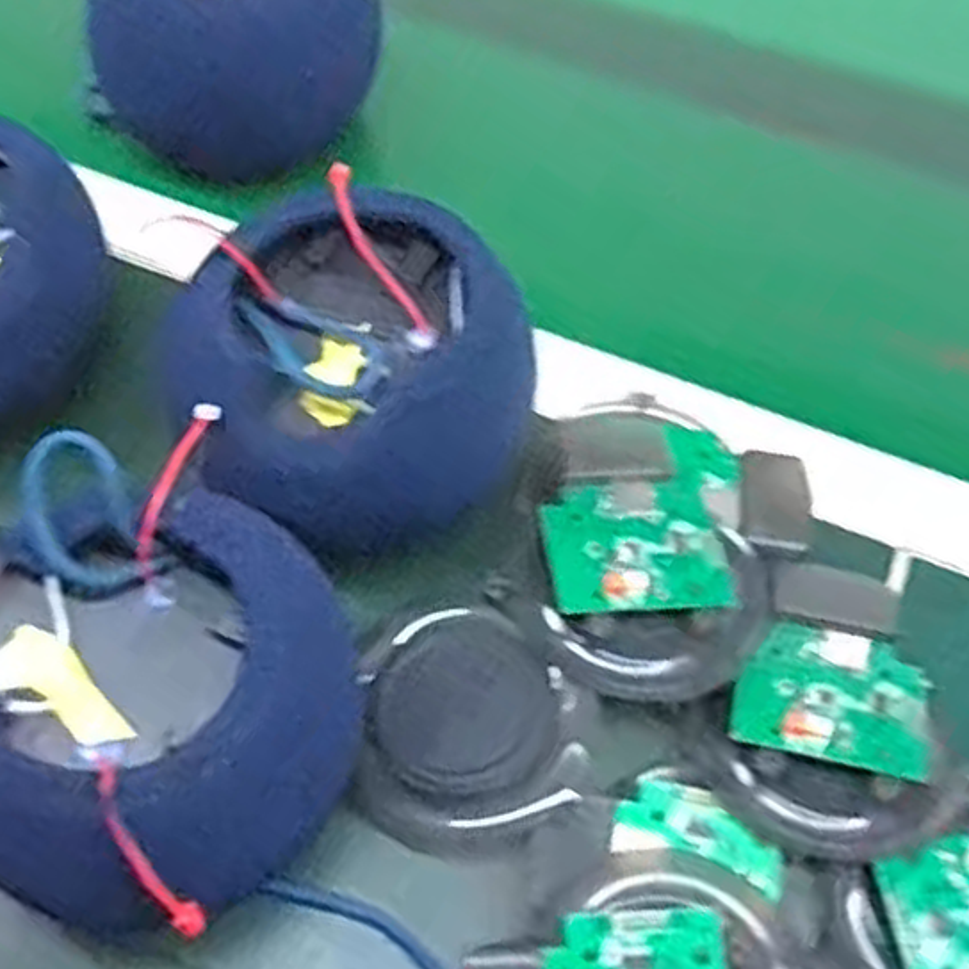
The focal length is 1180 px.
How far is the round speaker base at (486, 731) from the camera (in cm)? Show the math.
Opposite edges: (472, 606), (472, 858)
Real size ≈ 8.7 cm
Size in the image = 858 − 606 = 252 px
Distance from the camera = focal length × real size / size in the image = 1180 × 8.7 / 252 = 40.7 cm
